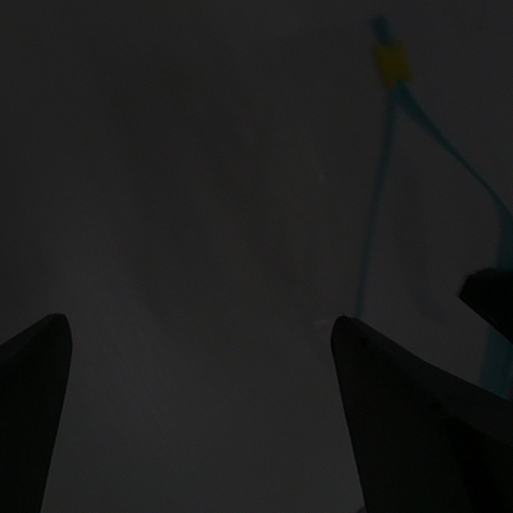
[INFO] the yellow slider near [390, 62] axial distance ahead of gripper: 320 millimetres
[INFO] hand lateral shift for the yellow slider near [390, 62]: Right 138 millimetres
